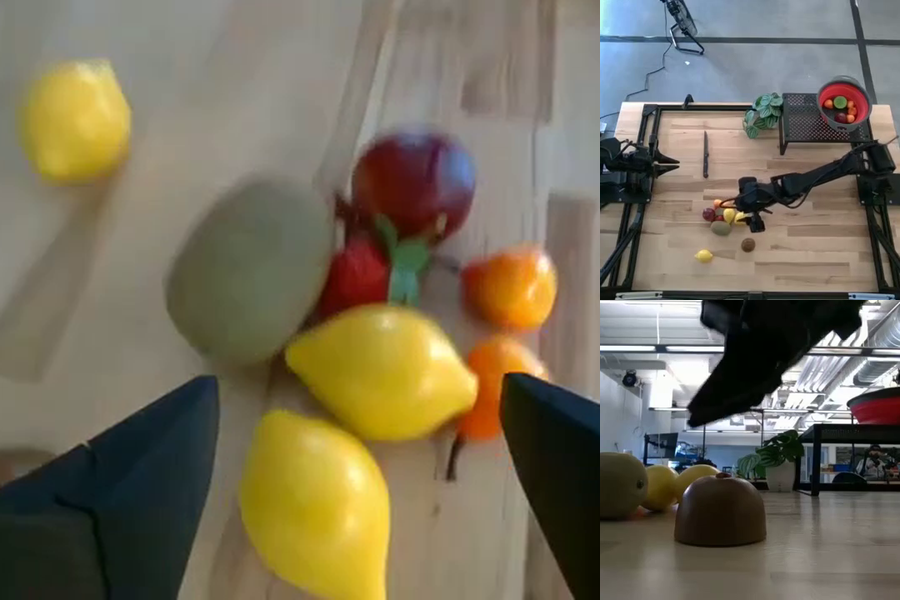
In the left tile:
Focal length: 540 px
the greenish-brown kiwi located at (250,270) z distance from camera: 17.5 cm
depth to the dark red fruit located at (415,177): 18.9 cm
the surface at (309,281) camera depth: 18.2 cm
the surface at (451,154)-the surface at (324,551) closer to camera: the surface at (324,551)
camera range to the surface at (567,349): 20.0 cm
